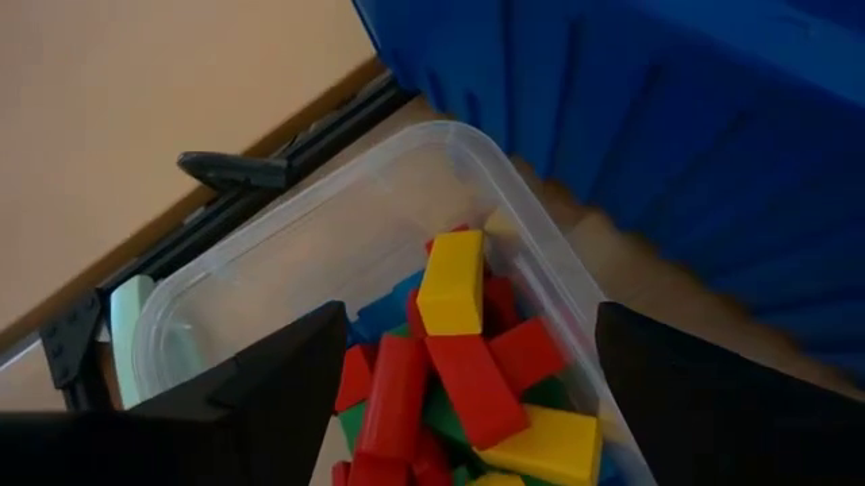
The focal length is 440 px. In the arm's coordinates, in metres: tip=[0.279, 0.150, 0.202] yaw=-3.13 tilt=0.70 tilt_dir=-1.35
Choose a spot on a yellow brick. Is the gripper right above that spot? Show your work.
Yellow brick: at (452, 285)
Going straight down, the gripper lands at: (498, 361)
Offset right in the picture ≈ -0.021 m
Offset up in the picture ≈ 0.037 m
Picture right, in the arm's axes = (cos(yaw), sin(yaw)) = (cos(-3.13), sin(-3.13)) = (-1.000, -0.012)
Picture up, in the arm's axes = (-sin(yaw), cos(yaw)) = (0.012, -1.000)
Move = offset right × picture right + offset up × picture up = -0.021 × (-1.000, -0.012) + 0.037 × (0.012, -1.000) = (0.021, -0.037) m
Goal = tip + move = (0.279, 0.150) + (0.021, -0.037) = (0.300, 0.113) m
Distance to move = √(0.021² + (-0.037)²) = 0.043 m
Lined up (within 0.02 m)? 0.043 ≥ 0.02, so no
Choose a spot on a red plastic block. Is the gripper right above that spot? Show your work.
Red plastic block: at (395, 404)
Going straight down, the gripper lands at: (498, 361)
Offset right in the picture ≈ -0.053 m
Offset up in the picture ≈ -0.020 m
Picture right, in the arm's axes = (cos(yaw), sin(yaw)) = (cos(-3.13), sin(-3.13)) = (-1.000, -0.012)
Picture up, in the arm's axes = (-sin(yaw), cos(yaw)) = (0.012, -1.000)
Move = offset right × picture right + offset up × picture up = -0.053 × (-1.000, -0.012) + (-0.020) × (0.012, -1.000) = (0.053, 0.021) m
Goal = tip + move = (0.279, 0.150) + (0.053, 0.021) = (0.332, 0.171) m
Distance to move = √(0.053² + 0.021²) = 0.057 m
Lined up (within 0.02 m)? 0.057 ≥ 0.02, so no
